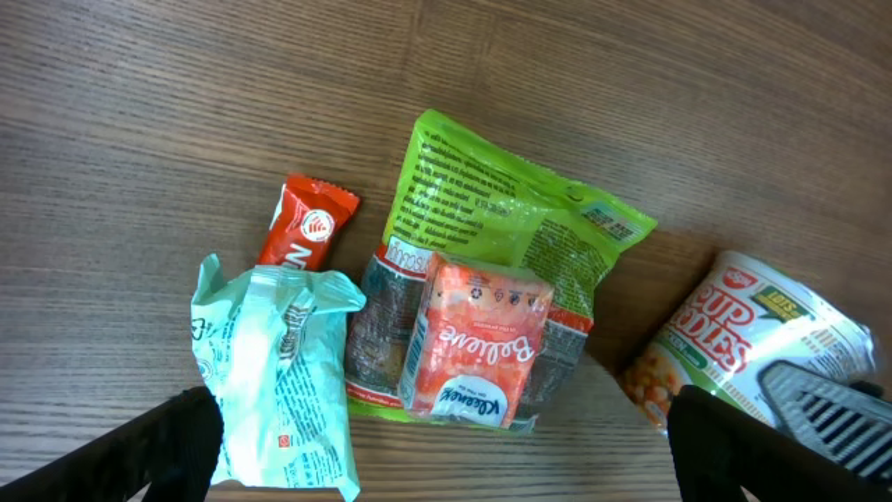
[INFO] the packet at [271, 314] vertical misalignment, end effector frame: down 2.8 cm
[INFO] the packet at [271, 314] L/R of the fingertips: left
